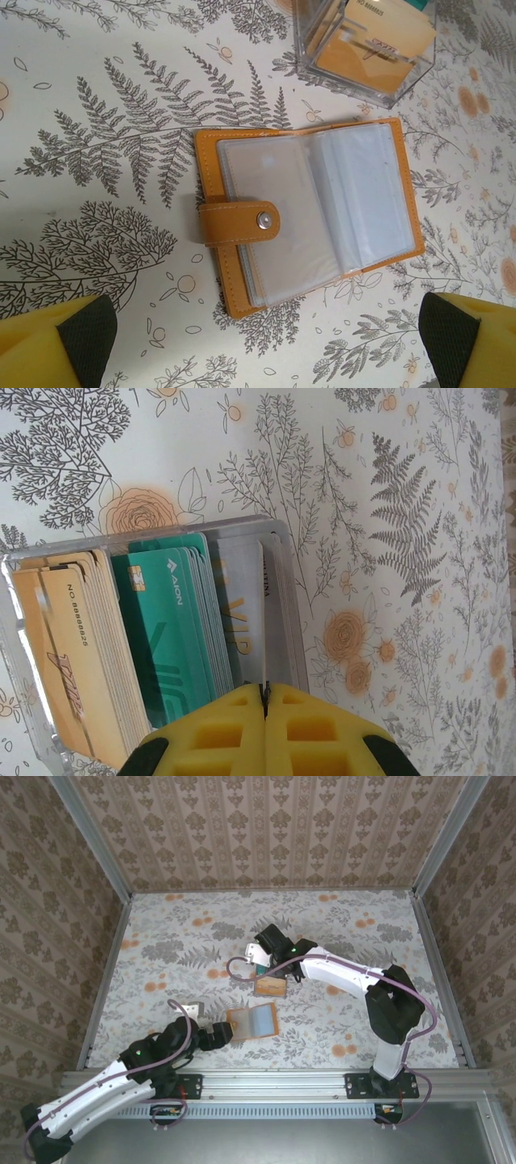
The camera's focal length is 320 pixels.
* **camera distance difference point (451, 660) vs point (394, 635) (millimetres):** 51
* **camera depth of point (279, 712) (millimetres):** 73
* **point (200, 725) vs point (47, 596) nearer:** point (200, 725)
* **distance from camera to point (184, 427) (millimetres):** 178
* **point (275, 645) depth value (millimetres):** 138
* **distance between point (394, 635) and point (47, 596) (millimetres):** 265
